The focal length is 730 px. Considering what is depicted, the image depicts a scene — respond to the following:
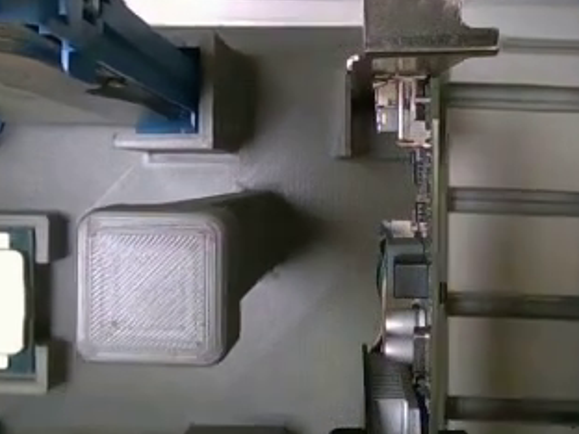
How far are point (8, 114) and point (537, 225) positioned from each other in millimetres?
189

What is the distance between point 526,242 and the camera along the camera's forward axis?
0.878 feet

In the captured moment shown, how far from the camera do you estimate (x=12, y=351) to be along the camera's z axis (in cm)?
26.8

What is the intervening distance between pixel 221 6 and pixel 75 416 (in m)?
0.163

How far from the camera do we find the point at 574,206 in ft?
0.869

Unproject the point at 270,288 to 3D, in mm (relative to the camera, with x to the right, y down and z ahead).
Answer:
(-7, 26, 272)

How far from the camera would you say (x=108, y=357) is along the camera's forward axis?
0.445 ft

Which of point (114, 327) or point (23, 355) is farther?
point (23, 355)

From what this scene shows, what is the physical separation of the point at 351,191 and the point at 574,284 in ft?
0.295

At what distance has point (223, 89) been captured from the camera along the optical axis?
0.791 ft

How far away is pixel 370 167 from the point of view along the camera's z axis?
0.266 metres

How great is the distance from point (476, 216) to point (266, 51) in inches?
3.91

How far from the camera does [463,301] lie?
27.2cm

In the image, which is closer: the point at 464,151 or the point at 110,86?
the point at 110,86

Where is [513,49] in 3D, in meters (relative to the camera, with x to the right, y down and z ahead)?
(0.084, -0.063, 0.264)

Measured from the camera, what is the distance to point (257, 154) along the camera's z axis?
27.0cm

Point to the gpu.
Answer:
(409,256)
